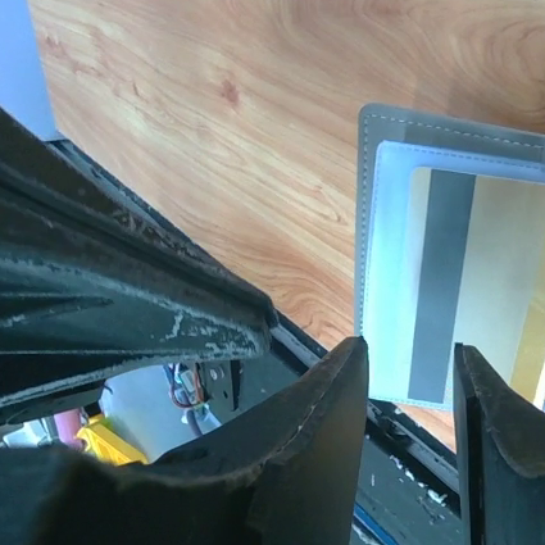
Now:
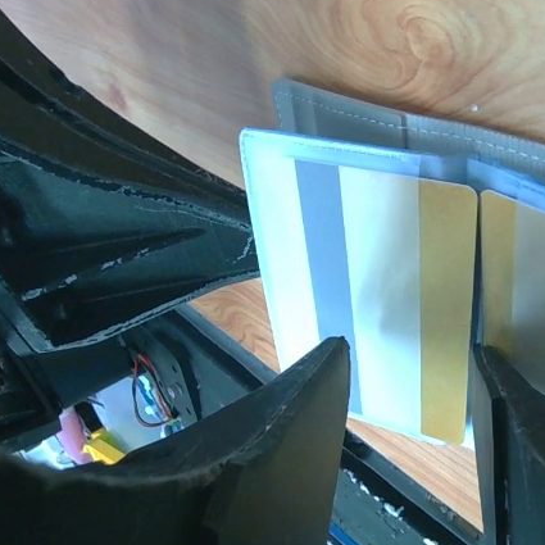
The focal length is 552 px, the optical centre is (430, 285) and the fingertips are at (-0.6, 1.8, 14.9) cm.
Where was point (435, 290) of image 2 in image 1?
[544, 283]
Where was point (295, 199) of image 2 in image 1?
[422, 202]
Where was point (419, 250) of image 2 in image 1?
[541, 245]
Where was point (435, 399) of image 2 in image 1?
[521, 380]
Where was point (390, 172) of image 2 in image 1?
[527, 180]
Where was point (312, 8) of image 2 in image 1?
[466, 39]
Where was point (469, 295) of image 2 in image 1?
out of view
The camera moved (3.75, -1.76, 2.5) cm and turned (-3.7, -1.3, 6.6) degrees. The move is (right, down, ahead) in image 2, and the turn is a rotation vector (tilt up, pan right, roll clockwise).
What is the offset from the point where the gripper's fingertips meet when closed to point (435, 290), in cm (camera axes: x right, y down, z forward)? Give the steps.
Match in image 1: (544, 283)
Lens distortion: small
Corrected for the turn = (544, 283) rotated by (3.7, 1.3, -6.6) degrees = (554, 233)
Disparity in x = 554 − 435 = 119 px
Pixels from centre = 554 − 430 = 124 px
Depth = (focal length × move right − pixels from centre × move ahead) ÷ disparity = (552 × 3.75 − 124 × 2.5) ÷ 119 = (2070 − 310) ÷ 119 = 1760 ÷ 119 = 14.8 cm
Right of the camera = (x − centre x) × depth ÷ focal length = (435 − 430) × 14.8 ÷ 552 = 0.1 cm
Down from the camera = (y − centre y) × depth ÷ focal length = (290 − 285) × 14.8 ÷ 552 = 0.1 cm
Offset = (right, down, depth) − fingertips = (0.1, 0.1, 14.8) − (-0.6, 1.8, 14.9) = (0.7, -1.7, -0.1) cm
Would the fingertips close on that exact spot? maybe
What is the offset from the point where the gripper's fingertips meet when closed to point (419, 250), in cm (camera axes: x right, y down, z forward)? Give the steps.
Match in image 1: (541, 245)
Lens distortion: small
Corrected for the turn = (541, 245) rotated by (3.7, 1.3, -6.6) degrees = (547, 195)
Disparity in x = 547 − 419 = 128 px
Pixels from centre = 547 − 430 = 117 px
Depth = (focal length × move right − pixels from centre × move ahead) ÷ disparity = (552 × 3.75 − 117 × 2.5) ÷ 128 = (2070 − 292.5) ÷ 128 = 1777.5 ÷ 128 = 13.9 cm
Right of the camera = (x − centre x) × depth ÷ focal length = (419 − 430) × 13.9 ÷ 552 = -0.3 cm
Down from the camera = (y − centre y) × depth ÷ focal length = (250 − 285) × 13.9 ÷ 552 = -0.9 cm
Offset = (right, down, depth) − fingertips = (-0.3, -0.9, 13.9) − (-0.6, 1.8, 14.9) = (0.3, -2.7, -1.0) cm
Would the fingertips close on that exact spot? no
